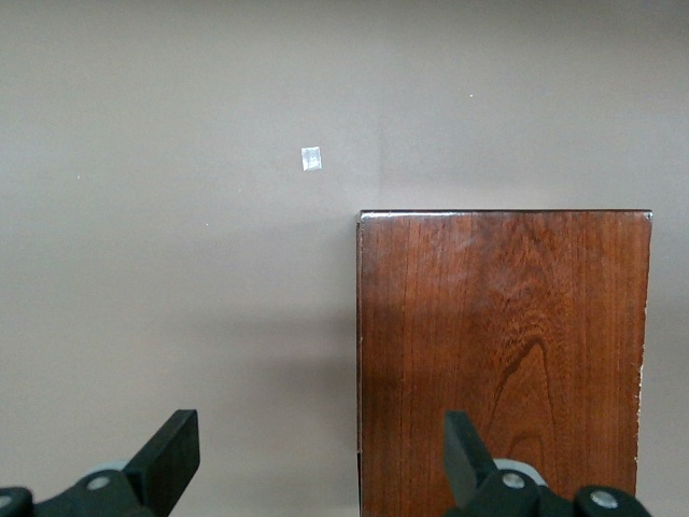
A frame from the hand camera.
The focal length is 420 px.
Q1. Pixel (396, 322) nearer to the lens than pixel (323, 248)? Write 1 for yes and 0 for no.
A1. 1

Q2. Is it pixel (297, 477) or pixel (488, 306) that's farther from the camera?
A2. pixel (297, 477)

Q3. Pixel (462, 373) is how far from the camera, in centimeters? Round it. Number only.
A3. 37

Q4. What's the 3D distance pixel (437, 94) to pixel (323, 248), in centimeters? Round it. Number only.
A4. 25

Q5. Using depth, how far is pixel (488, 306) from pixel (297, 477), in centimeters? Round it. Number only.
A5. 41

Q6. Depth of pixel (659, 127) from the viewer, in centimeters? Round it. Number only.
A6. 56

